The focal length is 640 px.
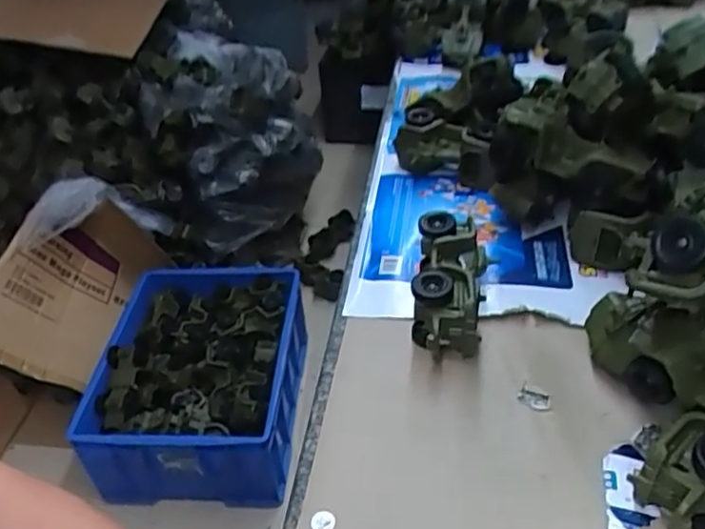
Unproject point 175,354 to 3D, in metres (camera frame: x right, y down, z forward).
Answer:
(-0.397, 0.201, 1.426)

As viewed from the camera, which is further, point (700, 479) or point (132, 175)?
point (132, 175)

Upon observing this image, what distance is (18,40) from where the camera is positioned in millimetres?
1827

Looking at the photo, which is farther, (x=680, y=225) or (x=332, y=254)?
(x=332, y=254)

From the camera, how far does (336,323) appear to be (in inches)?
29.03

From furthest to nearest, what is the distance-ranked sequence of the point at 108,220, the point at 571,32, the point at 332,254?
the point at 332,254
the point at 108,220
the point at 571,32

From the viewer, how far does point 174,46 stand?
5.754ft

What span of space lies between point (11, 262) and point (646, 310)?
128.6cm

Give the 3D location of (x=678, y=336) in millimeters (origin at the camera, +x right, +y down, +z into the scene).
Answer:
(271, 60, 531)

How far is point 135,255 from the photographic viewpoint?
158.1 centimetres

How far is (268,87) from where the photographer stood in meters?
1.70

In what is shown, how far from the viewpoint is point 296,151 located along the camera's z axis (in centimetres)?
174.6

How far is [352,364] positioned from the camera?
0.69m

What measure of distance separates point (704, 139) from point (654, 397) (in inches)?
12.24

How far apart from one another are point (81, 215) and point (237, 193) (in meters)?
0.43

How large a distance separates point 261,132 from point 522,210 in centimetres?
97.9

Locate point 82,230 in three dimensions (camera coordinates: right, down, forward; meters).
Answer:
(-0.652, -0.083, 1.531)

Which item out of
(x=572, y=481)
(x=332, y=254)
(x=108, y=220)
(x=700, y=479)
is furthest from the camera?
(x=332, y=254)

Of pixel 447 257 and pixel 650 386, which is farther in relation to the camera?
pixel 447 257

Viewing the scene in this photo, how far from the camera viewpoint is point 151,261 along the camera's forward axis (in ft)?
5.24

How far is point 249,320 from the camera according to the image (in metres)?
1.48

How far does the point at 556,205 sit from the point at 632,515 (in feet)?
1.30

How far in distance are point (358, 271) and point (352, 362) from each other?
0.501 feet
